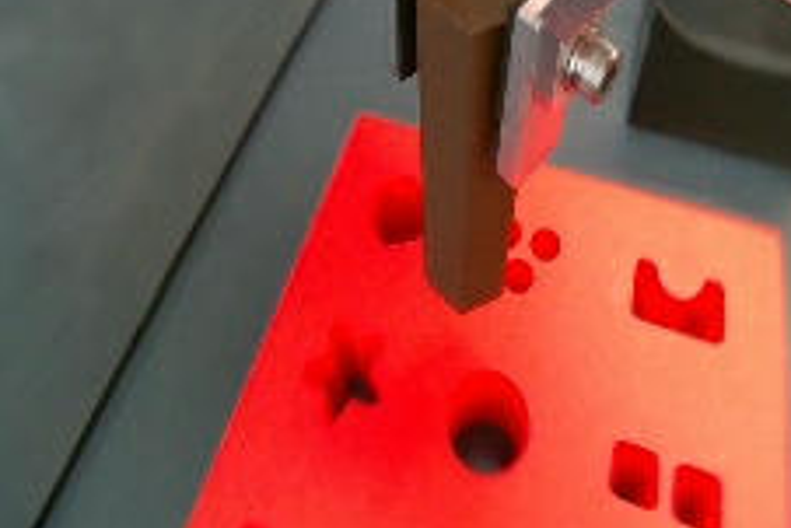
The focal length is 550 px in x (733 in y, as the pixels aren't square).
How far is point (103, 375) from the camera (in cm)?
29.7
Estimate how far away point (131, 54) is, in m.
0.33
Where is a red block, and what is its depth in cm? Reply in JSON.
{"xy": [579, 456], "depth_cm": 22.7}
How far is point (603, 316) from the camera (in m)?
0.26
